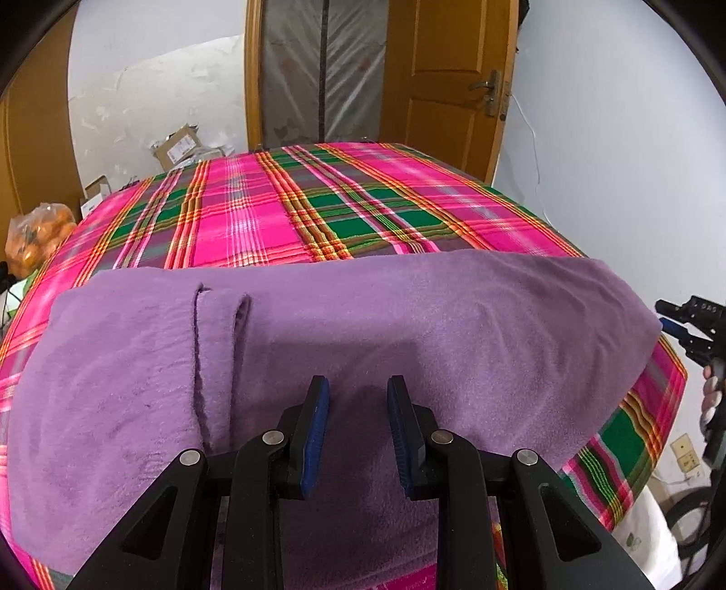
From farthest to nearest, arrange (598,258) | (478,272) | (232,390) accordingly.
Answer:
(598,258)
(478,272)
(232,390)

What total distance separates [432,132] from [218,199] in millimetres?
1131

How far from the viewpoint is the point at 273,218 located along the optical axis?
261mm

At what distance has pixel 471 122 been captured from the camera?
807mm

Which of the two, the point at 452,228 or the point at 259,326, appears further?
the point at 452,228

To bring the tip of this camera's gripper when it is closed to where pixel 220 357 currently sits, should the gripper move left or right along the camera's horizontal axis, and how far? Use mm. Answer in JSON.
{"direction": "left", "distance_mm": 66}

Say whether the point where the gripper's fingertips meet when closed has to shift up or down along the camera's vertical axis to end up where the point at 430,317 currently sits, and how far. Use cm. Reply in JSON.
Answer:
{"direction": "up", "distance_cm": 3.1}

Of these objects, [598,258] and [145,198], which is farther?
[598,258]

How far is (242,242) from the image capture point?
0.228 m

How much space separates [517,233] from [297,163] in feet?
1.218

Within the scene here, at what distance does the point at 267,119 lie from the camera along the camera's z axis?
125.5 centimetres

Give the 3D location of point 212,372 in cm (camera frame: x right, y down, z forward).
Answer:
(-6.8, 2.8, 11.3)

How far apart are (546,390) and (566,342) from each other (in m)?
0.047

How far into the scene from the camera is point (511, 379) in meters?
0.128

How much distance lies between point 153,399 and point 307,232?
0.189m

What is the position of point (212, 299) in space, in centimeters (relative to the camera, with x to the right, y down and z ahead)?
(-8.0, -0.7, 13.5)

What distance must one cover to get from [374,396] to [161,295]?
133 millimetres

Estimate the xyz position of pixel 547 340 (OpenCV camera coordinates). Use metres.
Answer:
(0.117, 0.018, 0.147)

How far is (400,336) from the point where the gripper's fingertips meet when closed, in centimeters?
3.6

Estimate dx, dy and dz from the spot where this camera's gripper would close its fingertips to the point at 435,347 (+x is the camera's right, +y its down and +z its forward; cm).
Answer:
(4.0, -1.6, 1.3)

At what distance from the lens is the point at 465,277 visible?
18.2 centimetres

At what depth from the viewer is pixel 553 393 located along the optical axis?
0.120 meters

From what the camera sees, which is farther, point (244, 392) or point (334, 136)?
point (334, 136)

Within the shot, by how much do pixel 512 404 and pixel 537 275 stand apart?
0.412 feet

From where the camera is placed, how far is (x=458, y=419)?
0.375ft

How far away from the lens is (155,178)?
1.474 ft

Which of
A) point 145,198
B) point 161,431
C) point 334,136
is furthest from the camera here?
point 334,136
